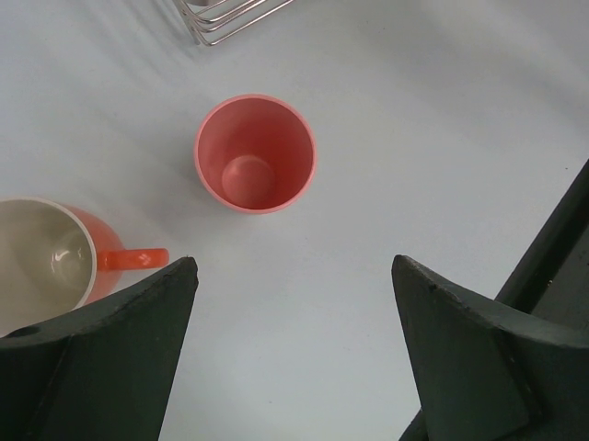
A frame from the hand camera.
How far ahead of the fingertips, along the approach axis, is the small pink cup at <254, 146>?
6.6 inches.
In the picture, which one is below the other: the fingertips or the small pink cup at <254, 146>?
The fingertips.
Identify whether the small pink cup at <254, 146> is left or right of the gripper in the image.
Left.
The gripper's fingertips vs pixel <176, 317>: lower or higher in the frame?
Higher.
